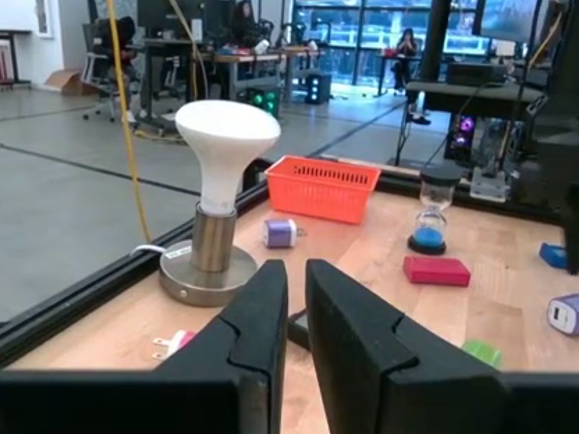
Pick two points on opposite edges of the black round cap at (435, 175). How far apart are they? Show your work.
True span ≈ 4.6 cm
Opposite edges: (421, 175), (461, 175)
Span in pixels = 461 − 421 = 40 px
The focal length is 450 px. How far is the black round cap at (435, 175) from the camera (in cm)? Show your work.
Depth = focal length × true span / span in pixels = 450 × 4.6 / 40 = 51.8 cm
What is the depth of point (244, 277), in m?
0.441
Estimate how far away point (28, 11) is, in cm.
545.9
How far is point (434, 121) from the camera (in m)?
1.222
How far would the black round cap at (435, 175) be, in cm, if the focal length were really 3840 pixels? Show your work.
Depth = focal length × true span / span in pixels = 3840 × 4.6 / 40 = 441.6 cm
